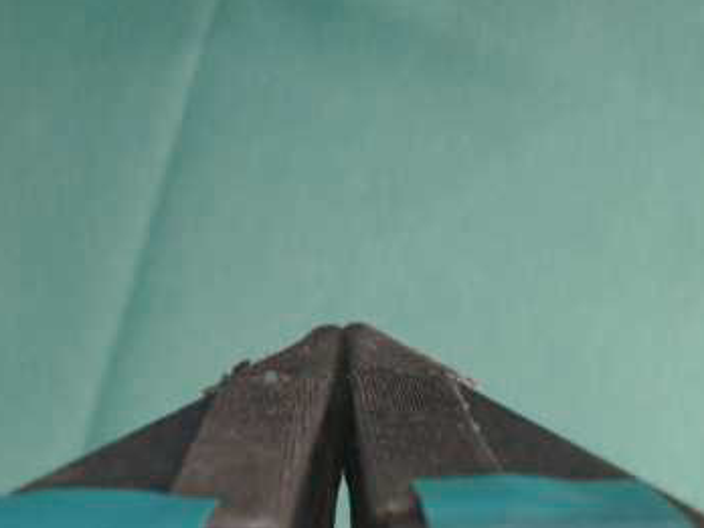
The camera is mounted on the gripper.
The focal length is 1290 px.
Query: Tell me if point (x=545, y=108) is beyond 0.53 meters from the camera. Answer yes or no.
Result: No.
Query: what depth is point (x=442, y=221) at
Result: 0.28 meters.
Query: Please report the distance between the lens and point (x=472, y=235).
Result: 0.28 meters.
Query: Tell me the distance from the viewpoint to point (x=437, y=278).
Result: 0.28 meters.
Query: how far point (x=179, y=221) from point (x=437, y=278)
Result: 0.06 meters.
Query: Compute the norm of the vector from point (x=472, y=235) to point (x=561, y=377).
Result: 0.04 meters.
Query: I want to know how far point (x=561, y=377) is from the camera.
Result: 0.29 meters.
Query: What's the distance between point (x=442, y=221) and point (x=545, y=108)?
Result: 0.03 meters.
